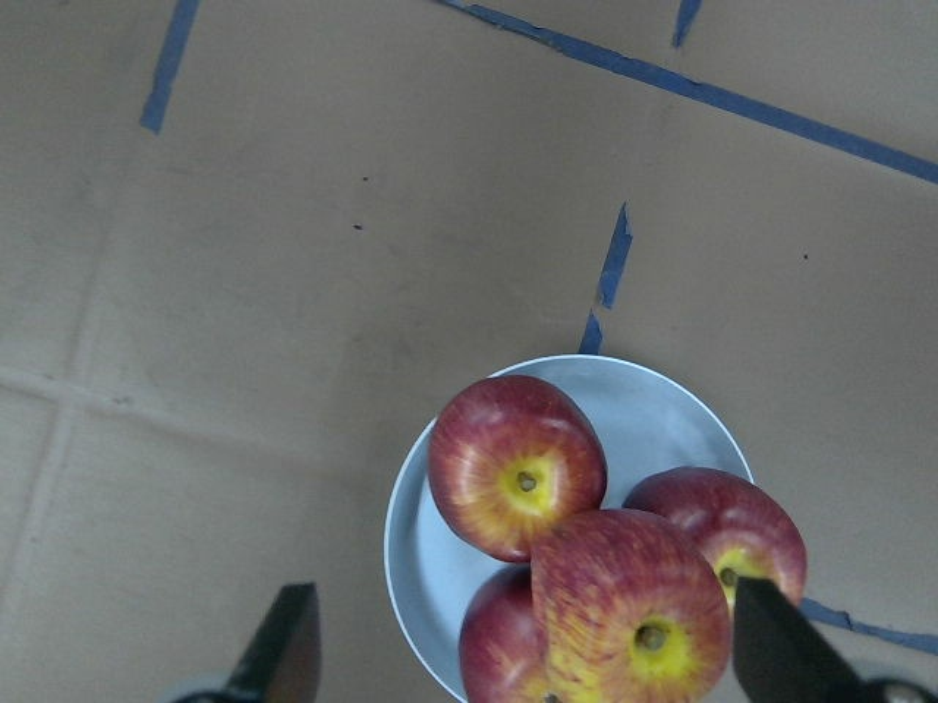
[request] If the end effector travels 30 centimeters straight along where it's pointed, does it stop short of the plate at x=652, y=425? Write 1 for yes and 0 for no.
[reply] 0
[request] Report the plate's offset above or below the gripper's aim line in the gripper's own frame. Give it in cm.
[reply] up 0.4 centimeters
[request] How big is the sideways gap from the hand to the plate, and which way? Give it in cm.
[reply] right 7.6 centimeters
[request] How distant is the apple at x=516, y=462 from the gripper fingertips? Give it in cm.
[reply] 10.9 centimeters
